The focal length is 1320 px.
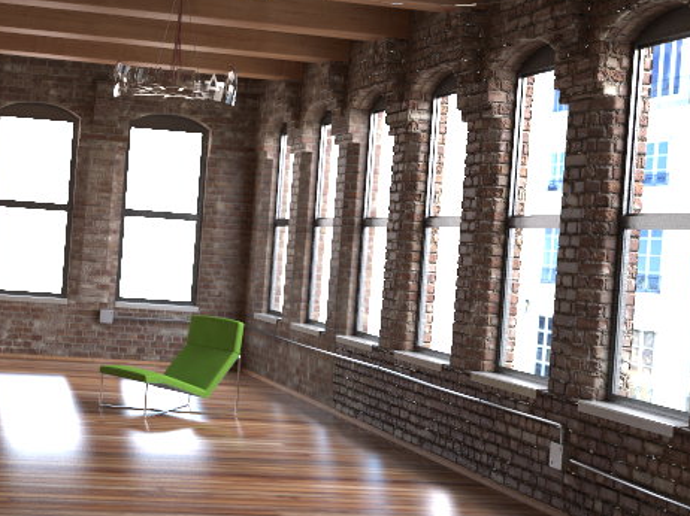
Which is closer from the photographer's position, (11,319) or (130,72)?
(130,72)

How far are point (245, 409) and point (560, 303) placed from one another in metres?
4.27

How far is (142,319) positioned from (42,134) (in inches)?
93.1

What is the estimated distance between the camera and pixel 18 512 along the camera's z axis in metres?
6.47

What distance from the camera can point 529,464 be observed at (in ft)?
26.7

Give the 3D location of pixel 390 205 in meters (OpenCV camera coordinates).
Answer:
(0.36, -0.42, 10.70)

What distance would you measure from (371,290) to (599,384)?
409 centimetres

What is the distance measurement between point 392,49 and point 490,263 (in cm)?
228

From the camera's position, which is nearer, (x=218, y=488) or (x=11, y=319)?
(x=218, y=488)

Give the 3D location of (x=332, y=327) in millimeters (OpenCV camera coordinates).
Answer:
(-120, 623, 11952)

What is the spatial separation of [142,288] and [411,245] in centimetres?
530

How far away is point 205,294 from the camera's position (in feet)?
49.2

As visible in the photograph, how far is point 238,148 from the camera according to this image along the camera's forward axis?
15.0 m

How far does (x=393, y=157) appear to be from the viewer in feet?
35.2

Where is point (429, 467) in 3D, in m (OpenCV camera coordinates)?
(0.56, 1.43, 9.14)

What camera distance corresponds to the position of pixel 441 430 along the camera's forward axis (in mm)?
9423

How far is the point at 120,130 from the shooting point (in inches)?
574

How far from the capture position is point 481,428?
8.79 meters

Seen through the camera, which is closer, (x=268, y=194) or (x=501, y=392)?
(x=501, y=392)

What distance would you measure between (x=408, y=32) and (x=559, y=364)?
362 centimetres

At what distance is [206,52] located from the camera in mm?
12953

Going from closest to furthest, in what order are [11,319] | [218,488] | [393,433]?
[218,488]
[393,433]
[11,319]

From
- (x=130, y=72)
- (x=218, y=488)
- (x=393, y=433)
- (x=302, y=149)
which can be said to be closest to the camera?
(x=218, y=488)
